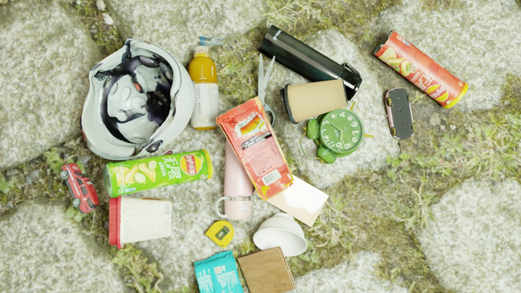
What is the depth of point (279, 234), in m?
0.800
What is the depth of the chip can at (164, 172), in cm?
79.3
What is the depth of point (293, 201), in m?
0.850
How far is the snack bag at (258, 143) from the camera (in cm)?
80.0
